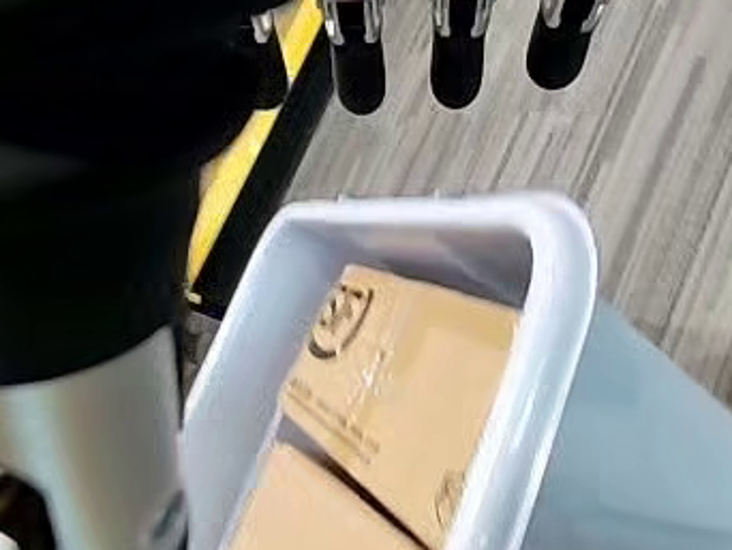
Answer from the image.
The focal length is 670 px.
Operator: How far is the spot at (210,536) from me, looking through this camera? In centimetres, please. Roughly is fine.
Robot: around 53 centimetres
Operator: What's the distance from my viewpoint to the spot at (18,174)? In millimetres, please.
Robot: around 53 millimetres
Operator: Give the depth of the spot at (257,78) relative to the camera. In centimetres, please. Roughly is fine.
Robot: around 6 centimetres
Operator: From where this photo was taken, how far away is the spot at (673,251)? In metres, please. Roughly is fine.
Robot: around 0.65 metres
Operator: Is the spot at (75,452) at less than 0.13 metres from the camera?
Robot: yes
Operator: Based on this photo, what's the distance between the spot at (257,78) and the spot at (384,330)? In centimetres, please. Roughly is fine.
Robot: around 33 centimetres
